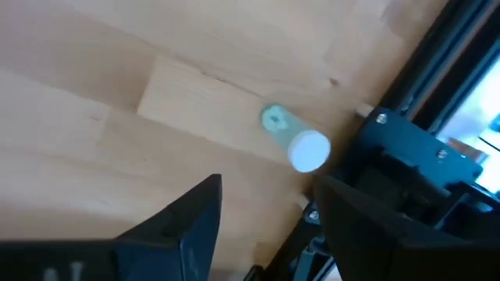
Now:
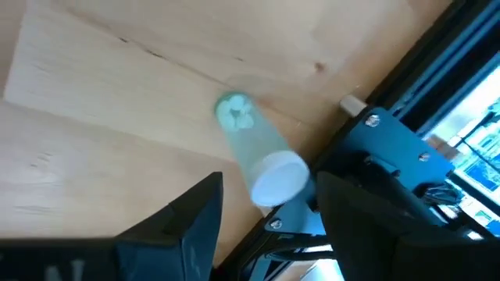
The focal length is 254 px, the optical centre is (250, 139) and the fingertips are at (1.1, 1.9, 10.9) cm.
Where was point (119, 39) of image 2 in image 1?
[201, 73]
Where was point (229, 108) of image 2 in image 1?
[270, 116]
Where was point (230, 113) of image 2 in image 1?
[271, 119]
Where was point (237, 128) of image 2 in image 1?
[277, 129]
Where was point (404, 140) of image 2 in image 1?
[415, 136]
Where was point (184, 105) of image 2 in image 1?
[239, 115]
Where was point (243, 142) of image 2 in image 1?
[281, 139]
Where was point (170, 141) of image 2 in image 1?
[230, 143]
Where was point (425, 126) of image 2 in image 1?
[435, 125]
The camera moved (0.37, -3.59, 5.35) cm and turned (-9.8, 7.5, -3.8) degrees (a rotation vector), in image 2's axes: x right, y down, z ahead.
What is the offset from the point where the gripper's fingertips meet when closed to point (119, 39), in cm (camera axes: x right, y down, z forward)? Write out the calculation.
In image 1: (201, 73)
Lens distortion: small
With the camera's turn undone = (201, 73) rotated by (9.8, -7.5, 3.8) degrees = (167, 16)
Shift in x = 167 - 119 = 48 px
Pixels from centre = 167 - 250 = -83 px
Depth = (focal length * move right - pixels from centre * move ahead) / shift = (254 * 0.37 - (-83) * 5.35) / 48 = (93.98 - (-444.05)) / 48 = 538.03 / 48 = 11.2 cm
Right of the camera = (x - centre x) * depth / focal length = (119 - 250) * 11.2 / 254 = -5.8 cm
Down from the camera = (y - centre y) * depth / focal length = (39 - 139) * 11.2 / 254 = -4.4 cm
From the fingertips = (right, down, depth) - fingertips = (-5.8, -4.4, 11.2) - (1.1, 1.9, 10.9) = (-6.9, -6.3, 0.3) cm
Would the fingertips close on that exact spot? no
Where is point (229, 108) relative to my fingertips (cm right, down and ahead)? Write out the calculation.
In image 1: (270, 116)
Lens distortion: small
With the camera's turn undone = (270, 116) rotated by (9.8, -7.5, 3.8) degrees = (240, 71)
Shift in y = 71 - 108 = -37 px
Pixels from centre = 71 - 139 = -68 px
Depth = (focal length * move down - pixels from centre * move ahead) / shift = (254 * (-3.59) - (-68) * 5.35) / (-37) = (-911.86 - (-363.8)) / (-37) = -548.06 / (-37) = 14.8 cm
Right of the camera = (x - centre x) * depth / focal length = (229 - 250) * 14.8 / 254 = -1.2 cm
Down from the camera = (y - centre y) * depth / focal length = (108 - 139) * 14.8 / 254 = -1.8 cm
From the fingertips = (right, down, depth) - fingertips = (-1.2, -1.8, 14.8) - (1.1, 1.9, 10.9) = (-2.3, -3.7, 3.9) cm
Would the fingertips close on that exact spot? no
